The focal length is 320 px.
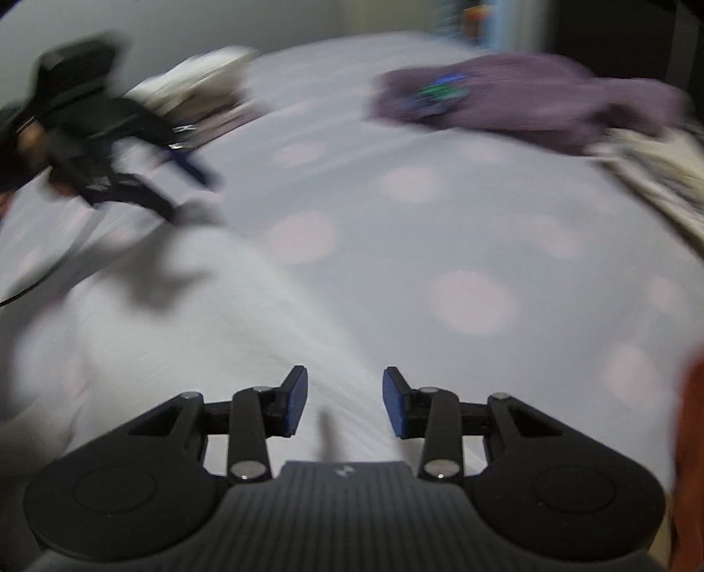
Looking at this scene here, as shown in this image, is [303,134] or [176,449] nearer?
[176,449]

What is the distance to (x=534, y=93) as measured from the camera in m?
0.414

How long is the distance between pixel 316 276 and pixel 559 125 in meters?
0.470

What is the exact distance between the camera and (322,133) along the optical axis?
48.1cm

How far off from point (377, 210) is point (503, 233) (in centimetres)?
14.1

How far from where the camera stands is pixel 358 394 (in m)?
0.234

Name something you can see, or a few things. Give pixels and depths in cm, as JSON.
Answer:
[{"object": "dotted bedsheet", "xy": [440, 246], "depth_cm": 31.9}, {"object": "white garment", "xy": [211, 334], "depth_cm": 27.0}]

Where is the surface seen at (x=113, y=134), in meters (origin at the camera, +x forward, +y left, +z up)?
(0.202, 0.199, 0.135)

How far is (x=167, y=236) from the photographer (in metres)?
0.360

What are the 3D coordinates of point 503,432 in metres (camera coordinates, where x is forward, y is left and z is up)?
(0.068, -0.038, -0.033)

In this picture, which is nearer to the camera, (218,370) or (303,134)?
(218,370)

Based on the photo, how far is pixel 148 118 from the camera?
0.230 m

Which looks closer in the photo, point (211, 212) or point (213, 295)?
point (213, 295)

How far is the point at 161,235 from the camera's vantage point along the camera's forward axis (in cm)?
36.3

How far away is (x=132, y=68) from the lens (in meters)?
1.074

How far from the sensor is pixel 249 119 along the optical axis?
54.9 cm

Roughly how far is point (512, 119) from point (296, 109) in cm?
39.3

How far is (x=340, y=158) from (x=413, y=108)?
6.79 inches
